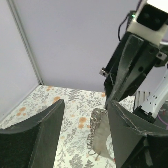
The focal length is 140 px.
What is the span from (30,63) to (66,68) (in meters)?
0.278

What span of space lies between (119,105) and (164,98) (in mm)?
458

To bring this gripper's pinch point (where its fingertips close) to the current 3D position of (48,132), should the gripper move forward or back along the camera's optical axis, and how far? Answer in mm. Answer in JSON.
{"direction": "back", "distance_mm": 56}

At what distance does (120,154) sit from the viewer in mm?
95

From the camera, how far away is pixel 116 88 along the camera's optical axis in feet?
0.655

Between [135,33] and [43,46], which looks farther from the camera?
[43,46]

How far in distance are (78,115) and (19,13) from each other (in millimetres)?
706

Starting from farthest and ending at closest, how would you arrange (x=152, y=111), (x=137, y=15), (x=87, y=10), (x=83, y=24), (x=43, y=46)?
(x=43, y=46) > (x=83, y=24) > (x=87, y=10) > (x=152, y=111) > (x=137, y=15)

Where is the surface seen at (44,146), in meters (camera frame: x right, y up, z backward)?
(-0.025, -0.039, -0.084)

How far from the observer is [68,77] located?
98.4 cm

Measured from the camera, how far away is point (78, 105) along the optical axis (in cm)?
81.4

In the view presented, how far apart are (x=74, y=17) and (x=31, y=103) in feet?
1.921

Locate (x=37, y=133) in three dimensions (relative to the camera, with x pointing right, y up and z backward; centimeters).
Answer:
(-2.5, -2.7, -7.3)

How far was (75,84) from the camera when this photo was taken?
0.999 metres

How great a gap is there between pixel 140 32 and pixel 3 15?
841 mm

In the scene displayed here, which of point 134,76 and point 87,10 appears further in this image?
point 87,10

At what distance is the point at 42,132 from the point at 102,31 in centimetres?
72.4

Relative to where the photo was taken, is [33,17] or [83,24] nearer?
[83,24]

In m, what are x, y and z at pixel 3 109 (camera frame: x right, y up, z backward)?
(-0.490, -0.157, -0.839)

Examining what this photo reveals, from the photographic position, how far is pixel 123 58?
21.1cm

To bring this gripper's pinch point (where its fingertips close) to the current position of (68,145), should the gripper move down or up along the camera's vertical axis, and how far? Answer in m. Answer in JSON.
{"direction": "down", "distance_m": 0.255}

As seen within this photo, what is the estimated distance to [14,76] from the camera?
2.908 feet

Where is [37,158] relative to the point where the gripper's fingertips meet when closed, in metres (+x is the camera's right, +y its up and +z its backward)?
(-0.027, -0.020, 0.075)

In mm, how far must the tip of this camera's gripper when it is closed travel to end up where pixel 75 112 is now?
636

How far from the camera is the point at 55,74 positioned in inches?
39.90

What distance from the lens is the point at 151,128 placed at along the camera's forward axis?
71 mm

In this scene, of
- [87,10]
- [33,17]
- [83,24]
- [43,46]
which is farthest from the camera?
[43,46]
